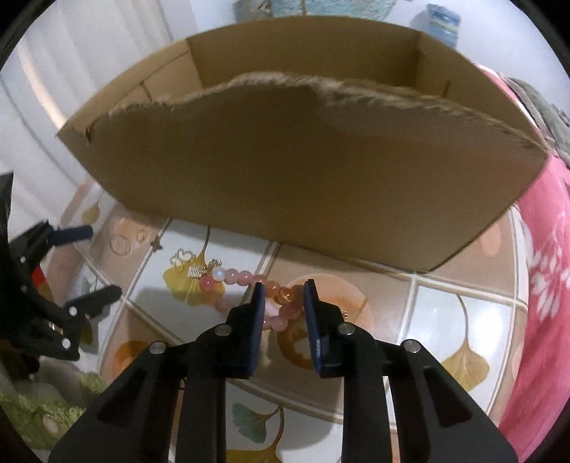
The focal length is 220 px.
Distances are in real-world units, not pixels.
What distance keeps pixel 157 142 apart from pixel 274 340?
122 millimetres

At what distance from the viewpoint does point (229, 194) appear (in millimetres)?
108

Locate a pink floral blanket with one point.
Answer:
(545, 285)

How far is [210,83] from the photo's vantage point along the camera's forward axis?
25.2 cm

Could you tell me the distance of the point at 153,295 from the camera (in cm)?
14.1

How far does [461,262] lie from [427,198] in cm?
9.6

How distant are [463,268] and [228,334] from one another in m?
0.154

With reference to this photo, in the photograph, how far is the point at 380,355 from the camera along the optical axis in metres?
0.066

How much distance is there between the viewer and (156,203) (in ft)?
0.497

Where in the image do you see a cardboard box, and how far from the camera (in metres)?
(285,178), 0.084 metres

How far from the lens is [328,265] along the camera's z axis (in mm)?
137

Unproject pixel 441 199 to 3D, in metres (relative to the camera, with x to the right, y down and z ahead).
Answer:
(0.059, -0.013, 0.065)

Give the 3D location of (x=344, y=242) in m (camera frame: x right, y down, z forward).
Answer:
(0.035, 0.004, 0.119)

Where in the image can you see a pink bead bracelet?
(232, 276)

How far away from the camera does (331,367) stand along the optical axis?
0.205ft

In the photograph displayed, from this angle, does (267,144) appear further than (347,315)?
No

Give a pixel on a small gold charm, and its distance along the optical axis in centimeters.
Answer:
(194, 272), 14.6 centimeters

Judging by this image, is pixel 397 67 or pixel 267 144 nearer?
pixel 267 144

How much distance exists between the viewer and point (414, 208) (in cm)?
7.5

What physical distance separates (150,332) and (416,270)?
0.190m

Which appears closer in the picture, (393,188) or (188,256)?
(393,188)
